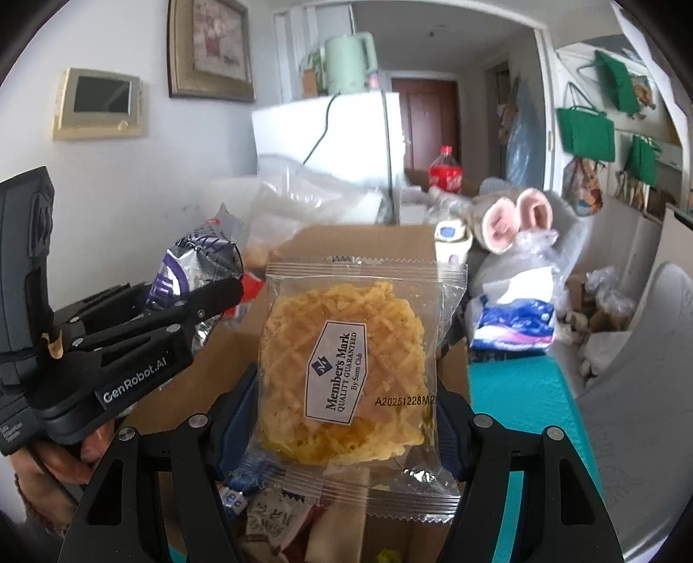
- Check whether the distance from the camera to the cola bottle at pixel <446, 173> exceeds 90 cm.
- no
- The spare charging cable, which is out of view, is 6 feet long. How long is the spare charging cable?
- The spare charging cable is 6 feet long.
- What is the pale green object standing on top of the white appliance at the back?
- It looks like an electric kettle.
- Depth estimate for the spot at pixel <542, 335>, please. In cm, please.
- 32.2 cm or so.
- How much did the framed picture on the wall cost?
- I can't tell what the framed picture cost from a photo.
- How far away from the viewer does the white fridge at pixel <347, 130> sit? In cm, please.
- I'd say 74.5 cm.
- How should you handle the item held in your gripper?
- I should hold it gently by its packaging, without squeezing hard, so that the brittle-looking food inside doesn't get crushed.
